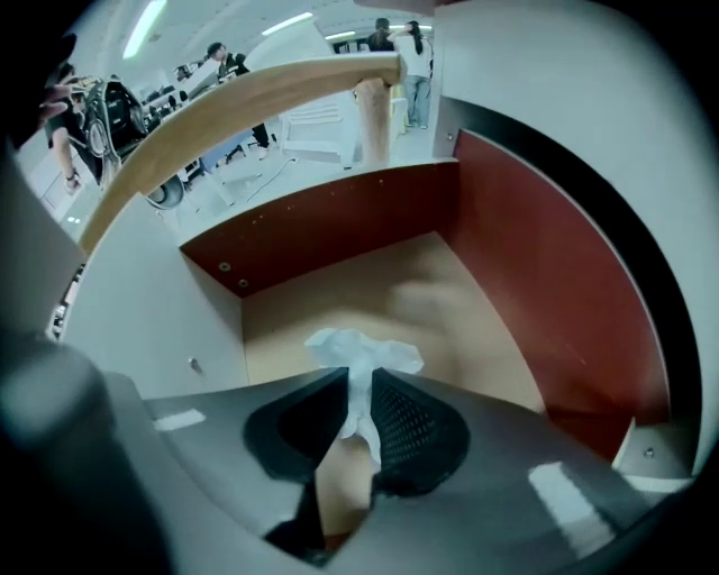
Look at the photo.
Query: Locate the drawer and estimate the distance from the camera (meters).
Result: (336, 230), 0.16 m
